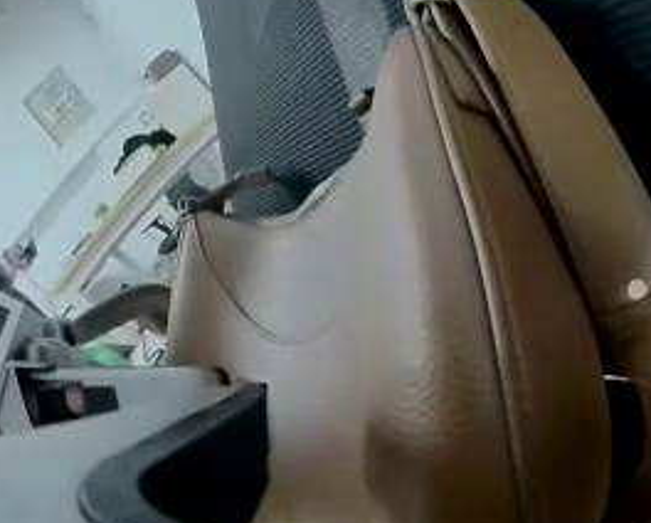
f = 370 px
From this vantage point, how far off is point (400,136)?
Maybe 9.8 centimetres.
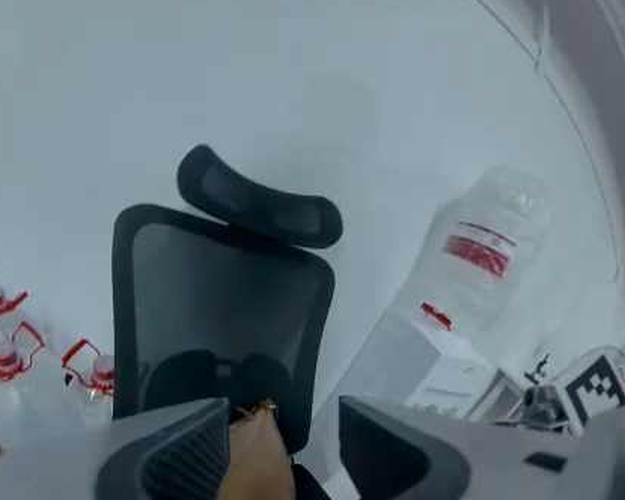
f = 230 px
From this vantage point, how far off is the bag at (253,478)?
Maybe 28.1 centimetres.
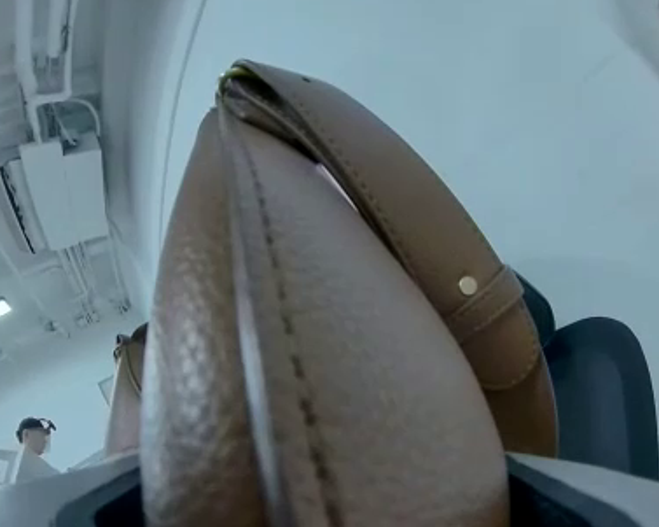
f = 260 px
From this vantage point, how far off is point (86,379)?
Maybe 231.7 centimetres.
